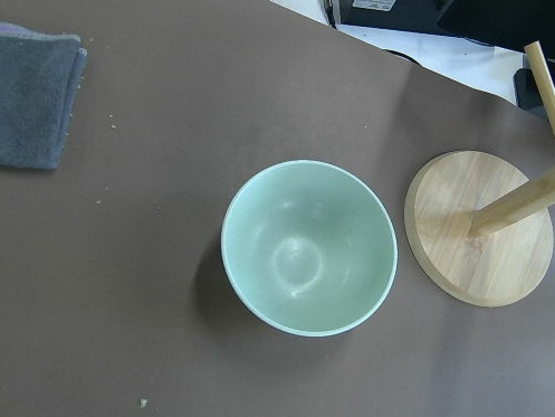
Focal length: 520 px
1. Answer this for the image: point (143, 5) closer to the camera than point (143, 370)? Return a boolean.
false
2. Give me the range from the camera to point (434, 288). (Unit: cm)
45.0 centimeters
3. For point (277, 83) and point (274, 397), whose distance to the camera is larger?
point (277, 83)
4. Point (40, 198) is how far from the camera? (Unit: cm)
41.3 centimeters
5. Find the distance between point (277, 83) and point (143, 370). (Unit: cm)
27.5 centimeters
